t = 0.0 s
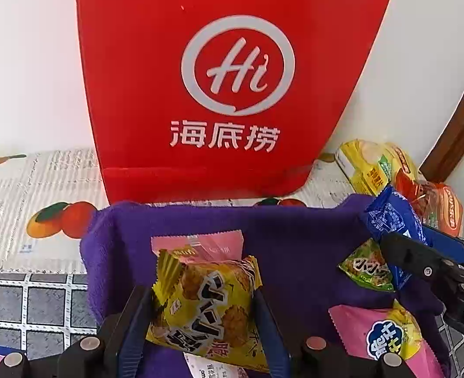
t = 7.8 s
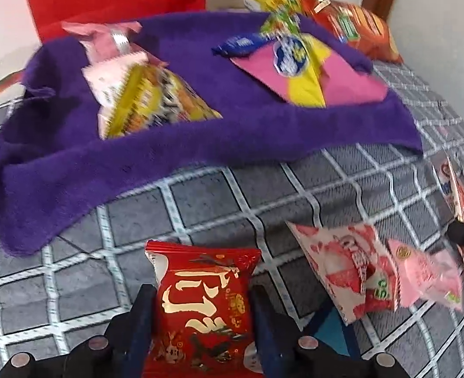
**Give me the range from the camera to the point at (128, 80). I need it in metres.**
0.139m

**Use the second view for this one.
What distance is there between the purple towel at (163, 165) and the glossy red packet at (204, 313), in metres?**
0.099m

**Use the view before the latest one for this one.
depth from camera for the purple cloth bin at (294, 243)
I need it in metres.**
0.267m

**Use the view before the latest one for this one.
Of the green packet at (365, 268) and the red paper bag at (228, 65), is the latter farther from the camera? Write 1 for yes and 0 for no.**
0

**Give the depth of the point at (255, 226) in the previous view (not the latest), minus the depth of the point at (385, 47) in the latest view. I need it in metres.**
-0.097m

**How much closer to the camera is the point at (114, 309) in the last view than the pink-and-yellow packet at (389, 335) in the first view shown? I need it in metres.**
0.050m

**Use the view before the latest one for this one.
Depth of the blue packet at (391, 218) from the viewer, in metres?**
0.158m

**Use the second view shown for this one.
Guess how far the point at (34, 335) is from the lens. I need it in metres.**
0.100m

